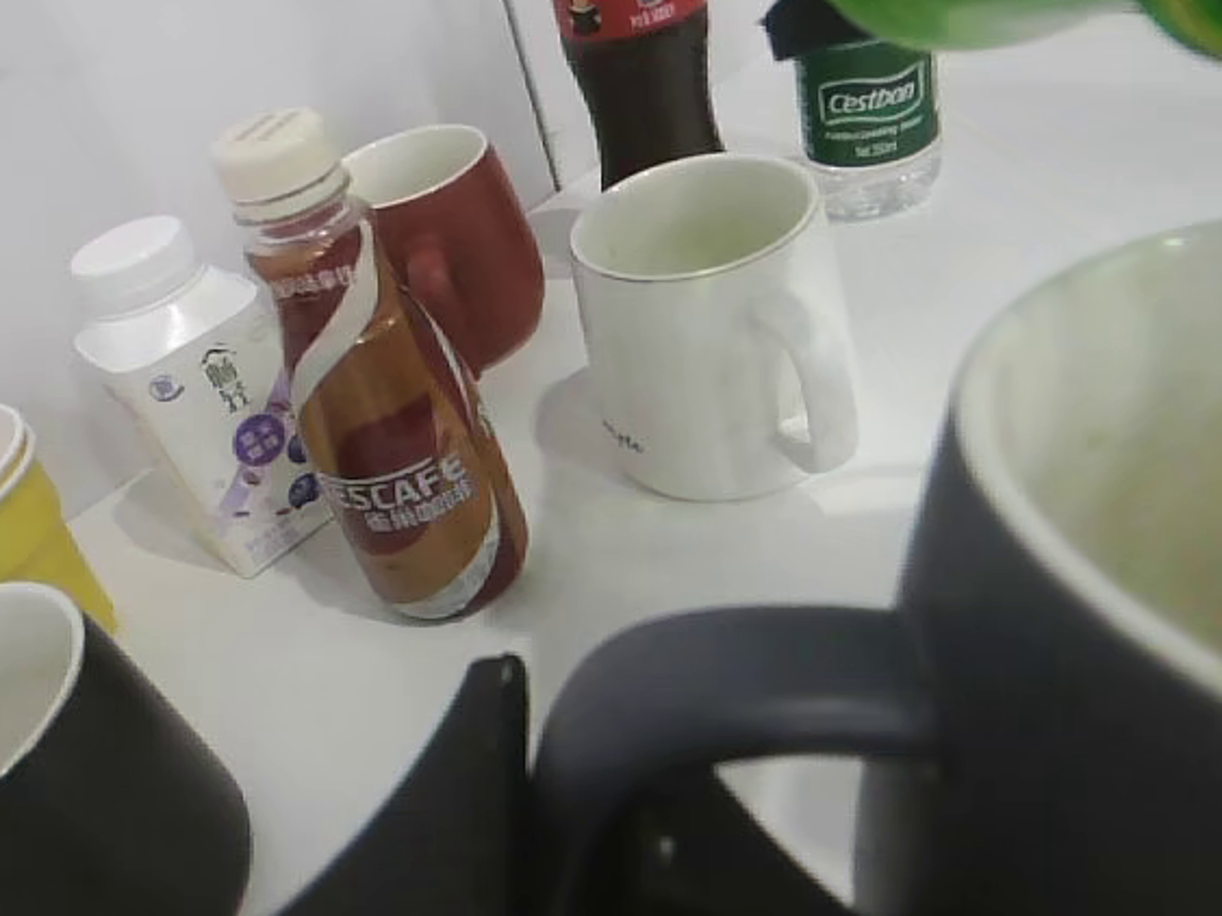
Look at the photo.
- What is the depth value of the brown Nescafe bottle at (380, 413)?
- around 30.6cm
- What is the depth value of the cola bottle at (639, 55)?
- around 42.9cm
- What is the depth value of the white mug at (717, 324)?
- around 32.1cm
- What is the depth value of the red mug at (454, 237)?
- around 43.9cm
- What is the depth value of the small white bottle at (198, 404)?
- around 36.3cm
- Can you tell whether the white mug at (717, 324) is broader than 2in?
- yes
